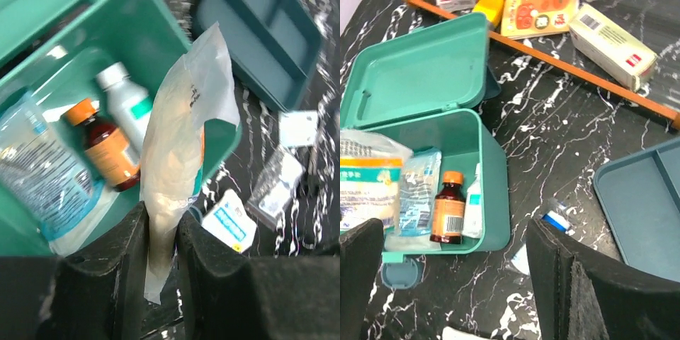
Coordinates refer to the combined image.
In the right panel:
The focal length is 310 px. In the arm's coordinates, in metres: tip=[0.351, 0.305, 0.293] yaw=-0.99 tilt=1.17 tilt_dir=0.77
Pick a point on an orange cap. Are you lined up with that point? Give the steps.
Orange cap: pixel (453, 177)
Going straight down, the gripper lands at: (547, 251)
Gap right in the picture ≈ -0.114 m
Gap up in the picture ≈ 0.101 m
Picture right, in the arm's axes = (cos(yaw), sin(yaw)) = (cos(-0.99), sin(-0.99)) = (0.549, -0.836)
Picture up, in the arm's axes = (-sin(yaw), cos(yaw)) = (0.836, 0.549)
Move = gap right × picture right + gap up × picture up = -0.114 × (0.549, -0.836) + 0.101 × (0.836, 0.549) = (0.022, 0.151) m
Goal = tip + move = (0.351, 0.305) + (0.022, 0.151) = (0.373, 0.456) m
Length of the move = √(0.022² + 0.151²) = 0.153 m
Lined up (within 0.02 m)? 0.153 ≥ 0.02, so no
